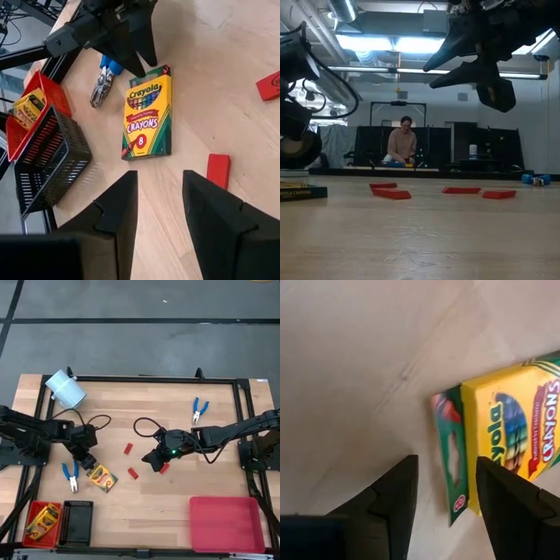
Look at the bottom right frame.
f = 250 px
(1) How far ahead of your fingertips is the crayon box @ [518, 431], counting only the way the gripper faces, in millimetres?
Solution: 21
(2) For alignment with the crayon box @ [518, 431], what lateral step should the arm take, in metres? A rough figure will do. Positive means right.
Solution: 0.04
